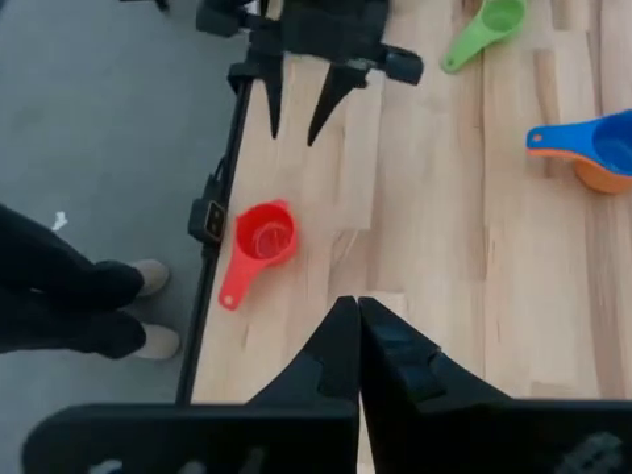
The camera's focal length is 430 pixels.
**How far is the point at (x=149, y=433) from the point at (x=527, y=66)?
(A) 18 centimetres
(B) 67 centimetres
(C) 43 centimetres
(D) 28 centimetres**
B

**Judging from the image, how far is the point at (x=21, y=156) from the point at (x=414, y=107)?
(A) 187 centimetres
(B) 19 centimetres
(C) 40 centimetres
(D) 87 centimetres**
A

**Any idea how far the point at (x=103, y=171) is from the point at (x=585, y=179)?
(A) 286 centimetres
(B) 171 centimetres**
B

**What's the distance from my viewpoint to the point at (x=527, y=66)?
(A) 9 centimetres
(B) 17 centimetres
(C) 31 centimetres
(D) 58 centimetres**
D

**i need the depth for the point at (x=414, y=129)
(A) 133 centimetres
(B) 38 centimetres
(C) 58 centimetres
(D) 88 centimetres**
C

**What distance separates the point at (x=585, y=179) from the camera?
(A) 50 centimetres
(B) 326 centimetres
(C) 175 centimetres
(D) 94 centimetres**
A

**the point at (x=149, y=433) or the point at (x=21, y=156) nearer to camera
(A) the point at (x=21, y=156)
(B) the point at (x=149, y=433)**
B

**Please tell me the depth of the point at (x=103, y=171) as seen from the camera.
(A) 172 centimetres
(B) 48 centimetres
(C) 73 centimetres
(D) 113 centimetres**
A

